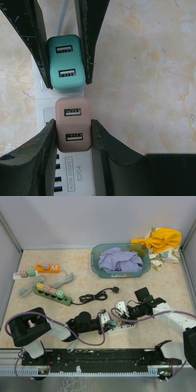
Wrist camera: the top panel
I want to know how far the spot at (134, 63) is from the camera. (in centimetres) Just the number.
21.5
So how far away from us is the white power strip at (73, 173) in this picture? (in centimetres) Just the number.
17.6
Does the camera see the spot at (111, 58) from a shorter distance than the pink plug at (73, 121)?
no
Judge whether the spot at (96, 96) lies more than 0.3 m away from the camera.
no
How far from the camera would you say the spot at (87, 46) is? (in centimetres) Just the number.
11.7
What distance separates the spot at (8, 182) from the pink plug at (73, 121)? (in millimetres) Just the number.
83
